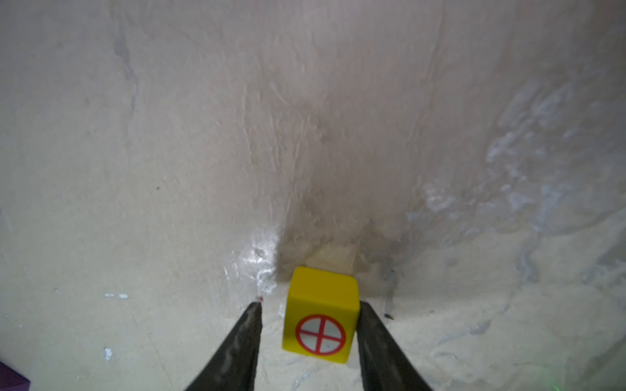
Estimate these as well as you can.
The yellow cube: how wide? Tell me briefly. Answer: roughly 28 millimeters
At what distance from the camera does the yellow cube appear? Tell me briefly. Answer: About 87 millimeters from the camera.
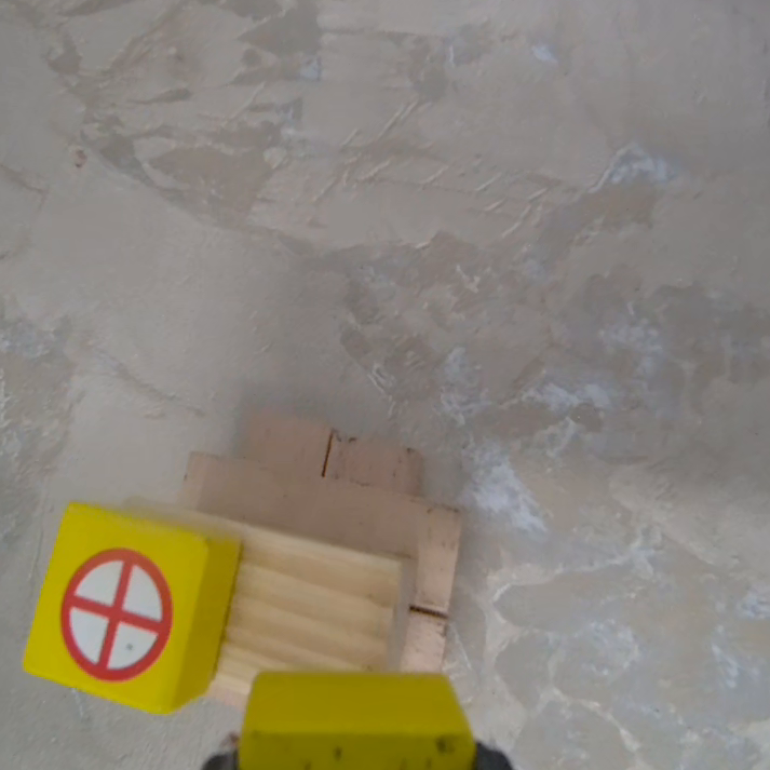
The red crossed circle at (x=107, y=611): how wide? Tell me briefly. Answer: roughly 20 millimeters
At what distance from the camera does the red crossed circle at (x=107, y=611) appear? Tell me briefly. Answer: About 128 millimeters from the camera.
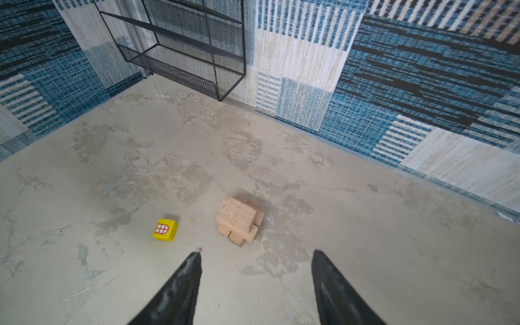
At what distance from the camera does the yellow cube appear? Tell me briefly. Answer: About 310 millimeters from the camera.
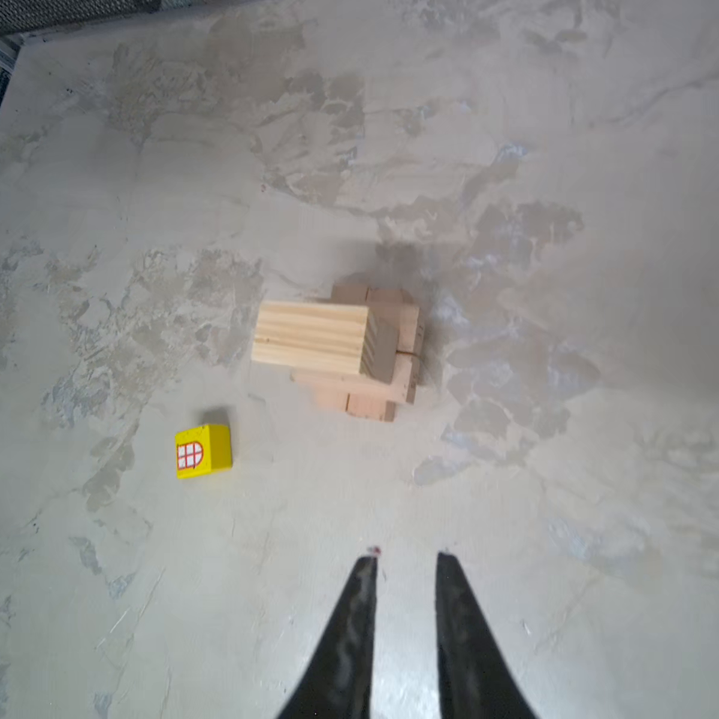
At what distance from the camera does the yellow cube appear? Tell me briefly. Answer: About 265 millimeters from the camera.
